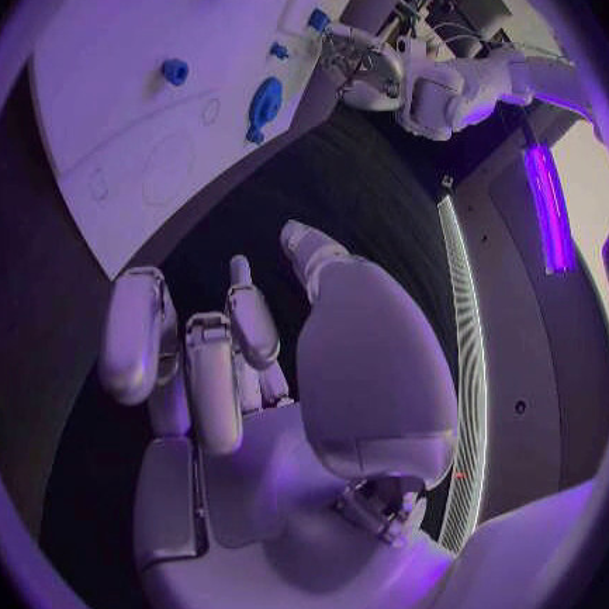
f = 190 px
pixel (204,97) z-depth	11 centimeters.
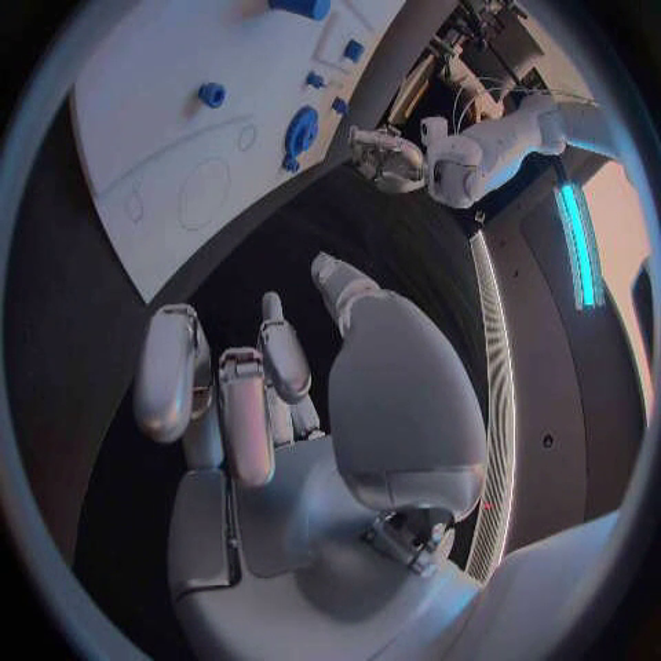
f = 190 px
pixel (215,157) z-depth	12 centimeters.
